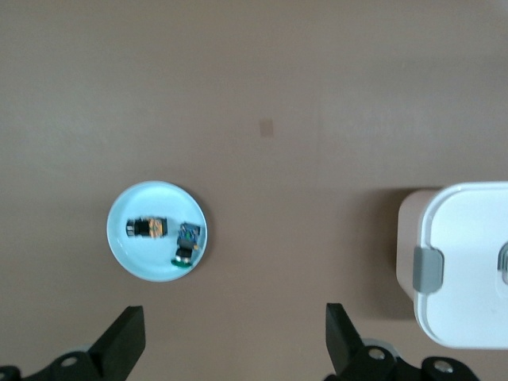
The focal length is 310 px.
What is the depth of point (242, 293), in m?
0.589
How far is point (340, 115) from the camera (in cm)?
54.8
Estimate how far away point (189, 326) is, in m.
0.599
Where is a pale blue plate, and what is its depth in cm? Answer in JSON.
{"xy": [145, 257], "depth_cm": 58.3}
